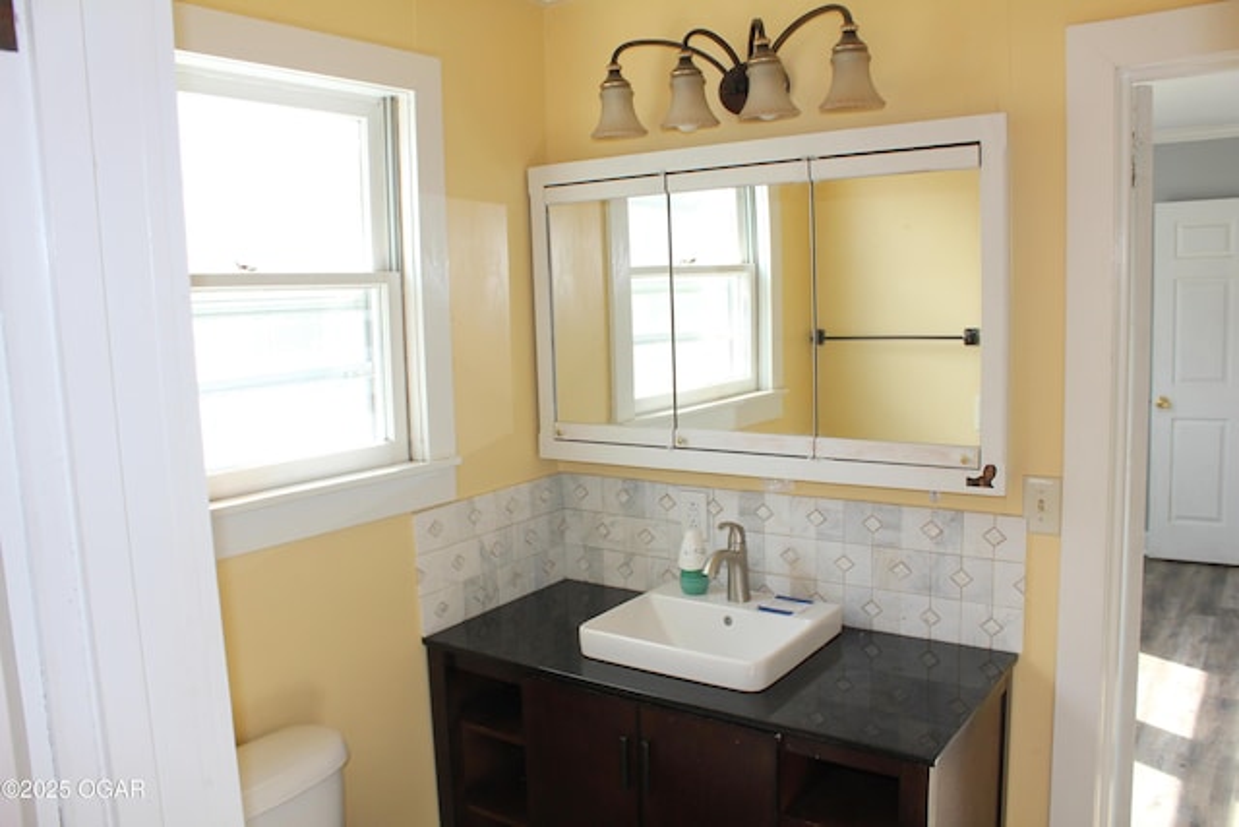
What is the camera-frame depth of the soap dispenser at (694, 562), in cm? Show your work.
Edges: (689, 527), (696, 596)
True size parallel to the image plane ≈ 17.7 cm
Apparent size = √((696 - 689)² + (596 - 527)²) = 69 px
Focal length ≈ 980 px
Distance = focal length × true size / apparent size = 980 × 17.7 / 69 = 251.4 cm
